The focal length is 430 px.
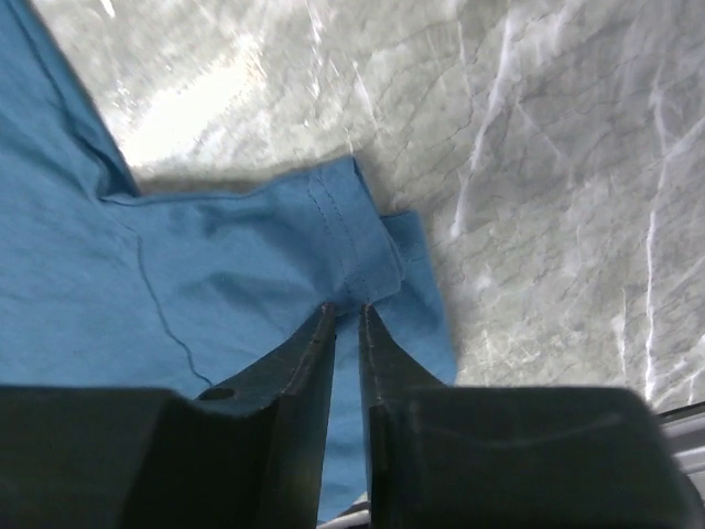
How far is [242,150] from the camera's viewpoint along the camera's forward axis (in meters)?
0.172

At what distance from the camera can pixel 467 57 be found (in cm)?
15.1

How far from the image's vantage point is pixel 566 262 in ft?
0.602

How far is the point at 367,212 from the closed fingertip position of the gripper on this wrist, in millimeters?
44

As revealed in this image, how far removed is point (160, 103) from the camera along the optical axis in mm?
166

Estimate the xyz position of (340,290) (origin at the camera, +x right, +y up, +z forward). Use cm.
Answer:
(-0.8, -1.2, 18.3)

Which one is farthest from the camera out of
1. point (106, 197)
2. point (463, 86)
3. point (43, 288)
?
point (43, 288)

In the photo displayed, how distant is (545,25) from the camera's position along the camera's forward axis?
0.145m

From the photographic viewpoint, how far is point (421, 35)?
5.87 inches

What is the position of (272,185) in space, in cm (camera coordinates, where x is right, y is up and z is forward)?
(-3.5, 3.1, 17.3)

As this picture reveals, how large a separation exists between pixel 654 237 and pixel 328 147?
13.7 centimetres

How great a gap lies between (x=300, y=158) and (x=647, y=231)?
143 millimetres

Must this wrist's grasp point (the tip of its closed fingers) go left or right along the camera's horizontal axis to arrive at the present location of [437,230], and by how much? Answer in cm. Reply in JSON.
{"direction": "right", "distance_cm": 3.7}

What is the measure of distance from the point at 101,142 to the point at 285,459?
161 millimetres

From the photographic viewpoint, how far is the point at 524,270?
187 millimetres

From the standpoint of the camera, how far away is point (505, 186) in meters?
0.171

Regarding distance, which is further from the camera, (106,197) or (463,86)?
(106,197)

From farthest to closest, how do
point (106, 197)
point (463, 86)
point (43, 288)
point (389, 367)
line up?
point (43, 288)
point (106, 197)
point (463, 86)
point (389, 367)

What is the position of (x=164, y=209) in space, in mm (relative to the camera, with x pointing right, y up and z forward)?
(-81, 22, 178)

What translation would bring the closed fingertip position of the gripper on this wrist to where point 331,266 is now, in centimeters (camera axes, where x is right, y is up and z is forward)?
(-0.7, 1.7, 3.1)

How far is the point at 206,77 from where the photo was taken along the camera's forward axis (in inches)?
6.31

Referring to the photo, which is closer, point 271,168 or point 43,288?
point 271,168

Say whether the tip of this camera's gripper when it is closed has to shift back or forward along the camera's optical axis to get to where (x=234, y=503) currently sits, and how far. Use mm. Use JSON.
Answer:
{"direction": "back", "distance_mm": 98}

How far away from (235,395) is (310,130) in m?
0.118

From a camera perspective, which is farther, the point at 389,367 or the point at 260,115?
the point at 260,115

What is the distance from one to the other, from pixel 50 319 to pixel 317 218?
0.498 ft

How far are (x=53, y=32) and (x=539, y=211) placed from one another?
196mm
